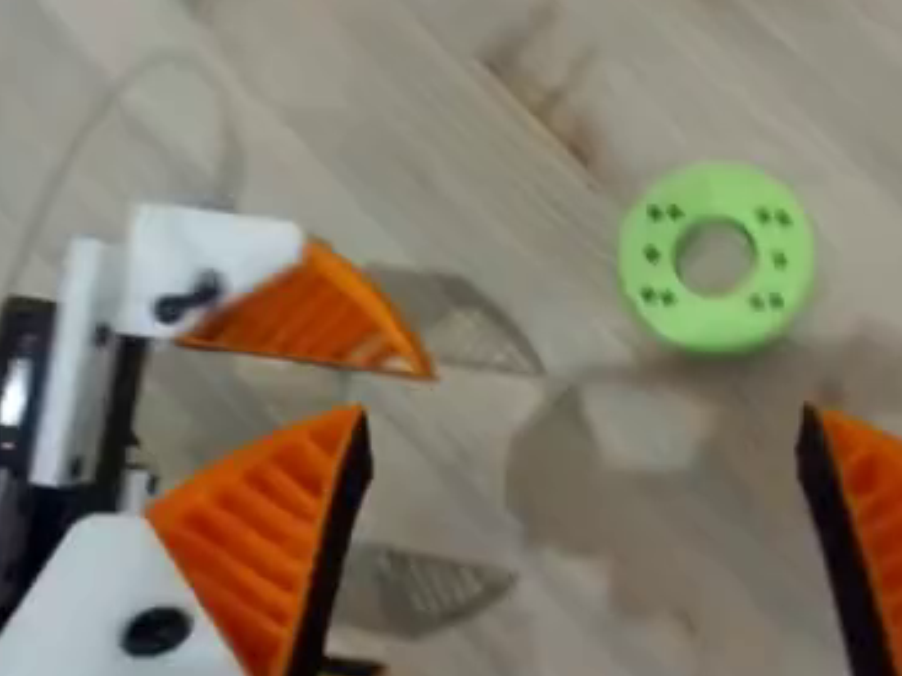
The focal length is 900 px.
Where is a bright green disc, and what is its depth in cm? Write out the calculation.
Position in the image: (711, 192)
Edges: (620, 258), (812, 258)
Apparent span = 812 - 620 = 192 px
Actual span ≈ 8.6 cm
Depth = focal length × actual span / apparent span = 900 × 8.6 / 192 = 40.3 cm
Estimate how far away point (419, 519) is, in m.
0.448
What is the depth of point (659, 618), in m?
0.436
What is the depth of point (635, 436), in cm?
43.5
